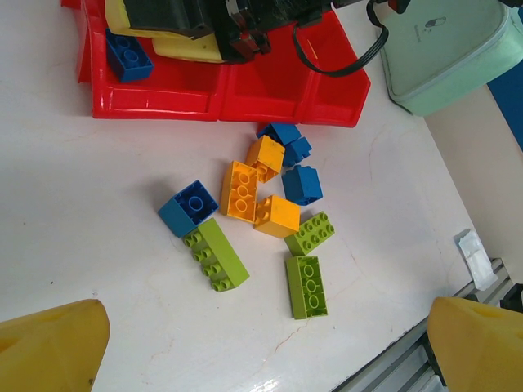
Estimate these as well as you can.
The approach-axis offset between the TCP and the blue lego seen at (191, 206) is 181 mm.
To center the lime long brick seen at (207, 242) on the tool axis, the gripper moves 49 mm to the left and 84 mm down.
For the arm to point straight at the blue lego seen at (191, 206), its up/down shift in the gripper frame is 59 mm down.
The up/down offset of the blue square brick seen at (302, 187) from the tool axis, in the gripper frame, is 80 mm down.
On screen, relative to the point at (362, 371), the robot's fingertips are higher.
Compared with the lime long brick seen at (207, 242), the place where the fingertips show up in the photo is lower.
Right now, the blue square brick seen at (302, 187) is 285 mm from the gripper tips.
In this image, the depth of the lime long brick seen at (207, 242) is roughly 276 mm.
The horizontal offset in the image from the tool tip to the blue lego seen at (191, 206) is 65 mm to the left.
